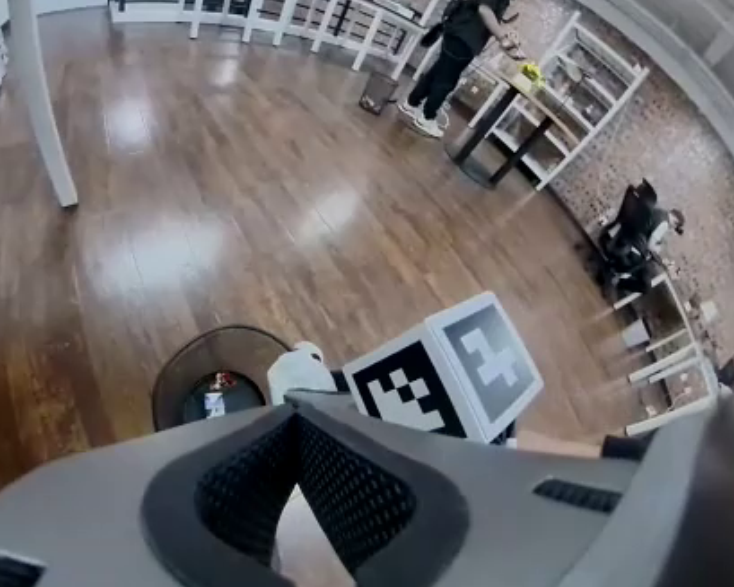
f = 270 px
[request] Tell me how far into the scene the spot at pixel 436,131 sits, measured from the camera.
[reply] approx. 218 cm
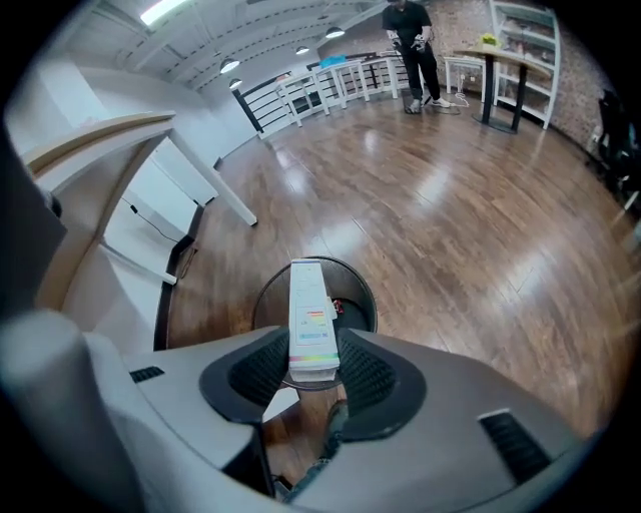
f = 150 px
[request] Tell me how far into the scene the spot at pixel 277,258 sits, measured from the camera.
[reply] approx. 70 cm
